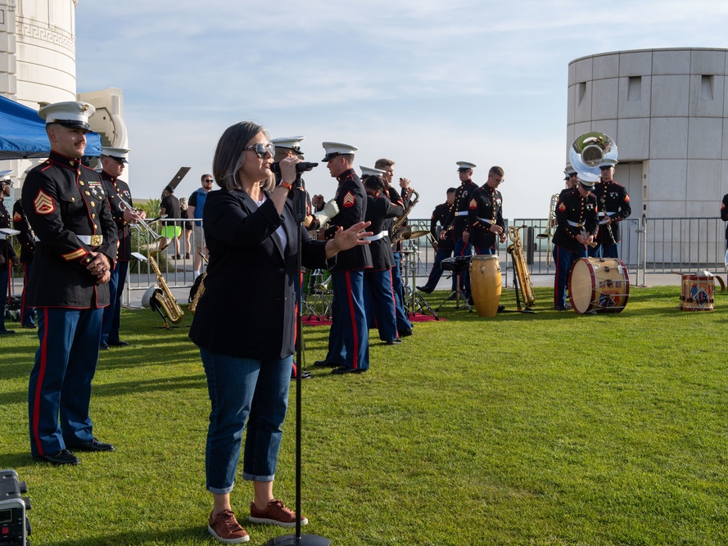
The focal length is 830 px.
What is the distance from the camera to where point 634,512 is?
13.3 feet

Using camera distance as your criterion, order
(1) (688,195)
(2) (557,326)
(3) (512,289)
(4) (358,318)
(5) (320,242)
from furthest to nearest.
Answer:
(1) (688,195), (3) (512,289), (2) (557,326), (4) (358,318), (5) (320,242)

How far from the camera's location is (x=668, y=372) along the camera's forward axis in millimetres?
7381

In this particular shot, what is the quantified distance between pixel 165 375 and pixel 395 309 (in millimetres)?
3067

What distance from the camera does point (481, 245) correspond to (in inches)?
477

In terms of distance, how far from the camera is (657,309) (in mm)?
12446

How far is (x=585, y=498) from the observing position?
4256 millimetres

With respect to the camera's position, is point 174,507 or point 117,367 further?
point 117,367

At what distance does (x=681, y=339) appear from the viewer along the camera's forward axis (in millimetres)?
9324

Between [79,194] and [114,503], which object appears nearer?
[114,503]

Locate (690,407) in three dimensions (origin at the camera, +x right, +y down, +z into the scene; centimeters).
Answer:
(241, 99, 609)

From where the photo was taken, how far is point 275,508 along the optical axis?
397cm

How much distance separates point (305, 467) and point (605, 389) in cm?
302

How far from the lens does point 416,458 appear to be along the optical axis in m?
4.93

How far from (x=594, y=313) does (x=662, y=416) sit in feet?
19.8

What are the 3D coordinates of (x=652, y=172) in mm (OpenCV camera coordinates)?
(7848, -2742, 22530)

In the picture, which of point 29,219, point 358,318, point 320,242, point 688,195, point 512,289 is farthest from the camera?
point 688,195

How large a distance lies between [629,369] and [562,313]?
4.51 metres

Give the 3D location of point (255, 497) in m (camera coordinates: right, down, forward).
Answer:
(-0.53, 1.09, 4.05)

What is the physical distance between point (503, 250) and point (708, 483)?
802 inches

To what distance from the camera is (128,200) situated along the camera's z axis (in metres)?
9.35

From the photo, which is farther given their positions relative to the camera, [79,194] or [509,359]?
[509,359]

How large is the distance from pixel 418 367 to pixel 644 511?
3806 mm
